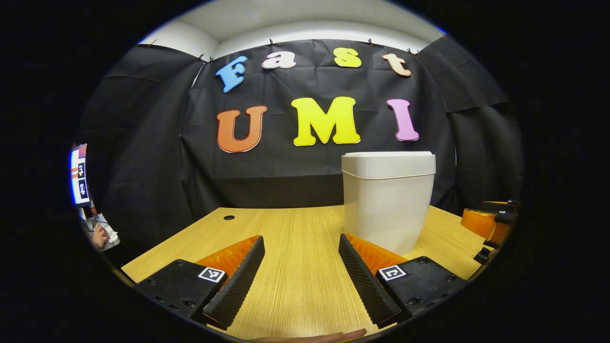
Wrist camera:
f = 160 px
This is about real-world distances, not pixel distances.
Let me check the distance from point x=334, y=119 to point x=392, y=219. 61.8 cm
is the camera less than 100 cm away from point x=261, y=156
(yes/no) yes
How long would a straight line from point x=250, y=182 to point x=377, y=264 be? 70.7 cm
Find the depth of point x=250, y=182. 71.7 cm
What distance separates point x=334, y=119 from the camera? 70.6 cm
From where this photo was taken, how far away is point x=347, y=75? 68.4 cm
